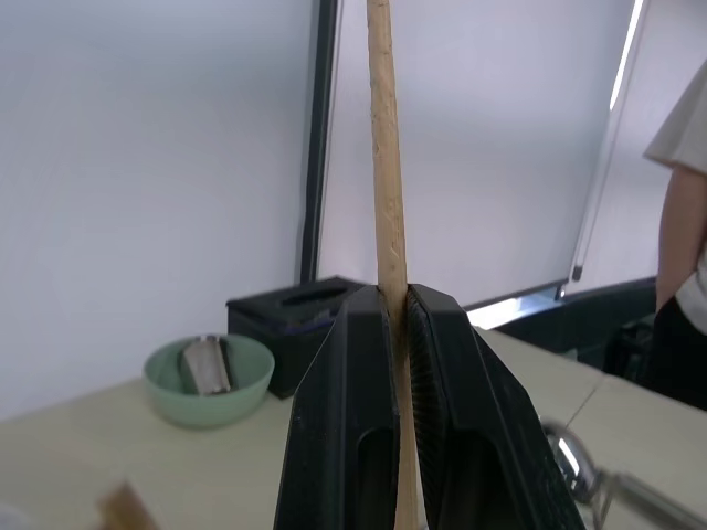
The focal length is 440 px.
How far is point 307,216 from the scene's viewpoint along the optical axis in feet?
2.677

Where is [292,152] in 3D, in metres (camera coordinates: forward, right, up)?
(0.779, -0.109, 0.203)

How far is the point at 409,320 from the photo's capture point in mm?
86

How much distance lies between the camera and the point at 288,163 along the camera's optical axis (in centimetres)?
78.0

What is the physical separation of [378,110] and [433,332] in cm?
5.2

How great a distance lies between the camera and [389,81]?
0.322ft

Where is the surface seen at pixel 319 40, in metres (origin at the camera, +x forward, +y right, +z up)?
(0.741, -0.058, 0.387)

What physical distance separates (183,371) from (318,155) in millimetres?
452

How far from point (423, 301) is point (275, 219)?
0.734m

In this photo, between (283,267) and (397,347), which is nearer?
(397,347)

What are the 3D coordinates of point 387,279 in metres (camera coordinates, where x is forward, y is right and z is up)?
(0.092, 0.007, -0.003)

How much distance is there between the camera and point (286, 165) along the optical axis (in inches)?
30.62

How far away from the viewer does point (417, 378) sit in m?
0.078

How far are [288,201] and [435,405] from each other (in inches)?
29.89

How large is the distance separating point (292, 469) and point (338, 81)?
2.578ft

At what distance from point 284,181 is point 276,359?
38.0 cm

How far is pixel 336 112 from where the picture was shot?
776 millimetres

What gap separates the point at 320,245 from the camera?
2.730ft

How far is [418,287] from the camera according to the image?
0.090 m
